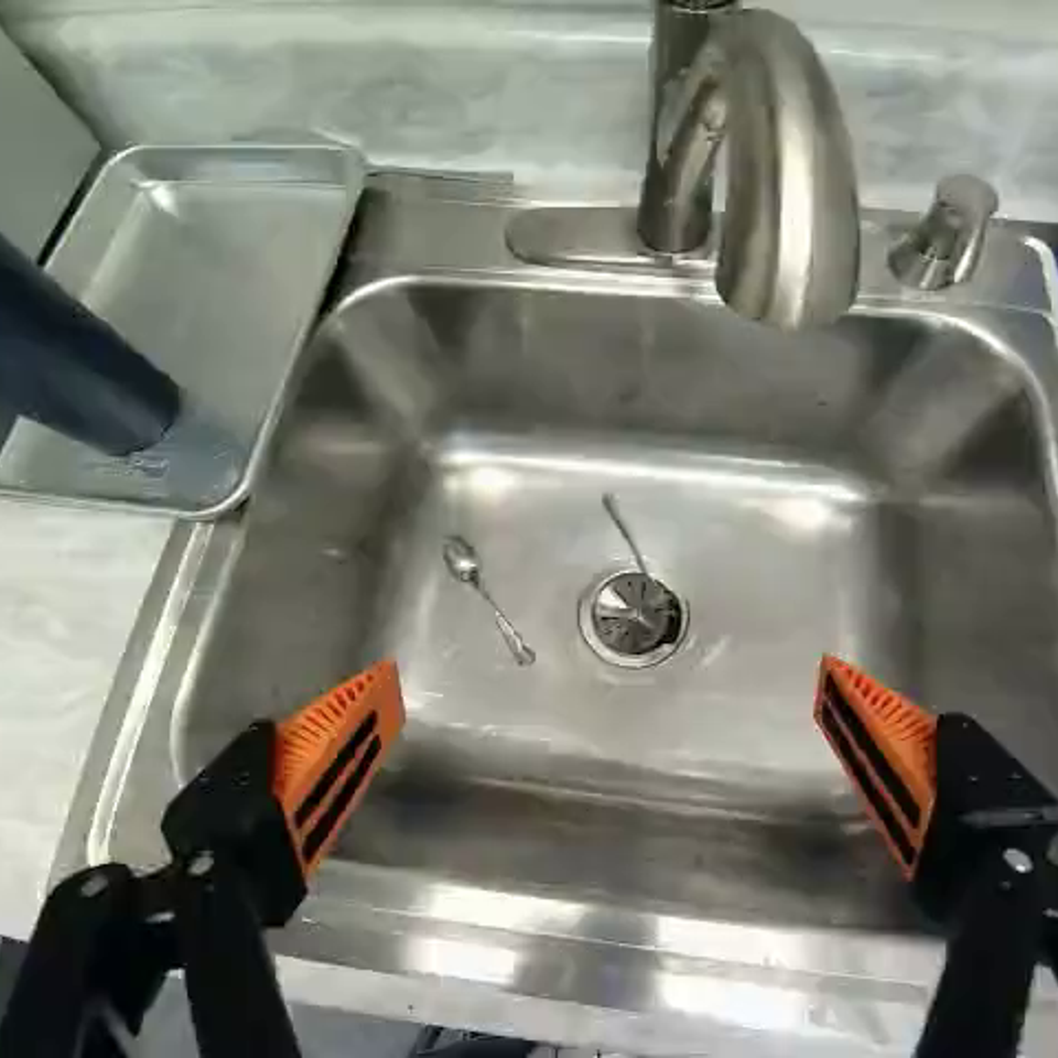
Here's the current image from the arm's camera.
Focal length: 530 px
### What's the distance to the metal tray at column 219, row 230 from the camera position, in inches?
17.0 in.

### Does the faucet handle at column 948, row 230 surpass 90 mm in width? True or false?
False.

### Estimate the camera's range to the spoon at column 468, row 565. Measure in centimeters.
54.7 cm.

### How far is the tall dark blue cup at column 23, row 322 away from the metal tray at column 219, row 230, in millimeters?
221 mm.

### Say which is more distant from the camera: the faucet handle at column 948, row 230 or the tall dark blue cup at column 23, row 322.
The faucet handle.

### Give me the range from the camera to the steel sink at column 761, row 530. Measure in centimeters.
55.7 cm.

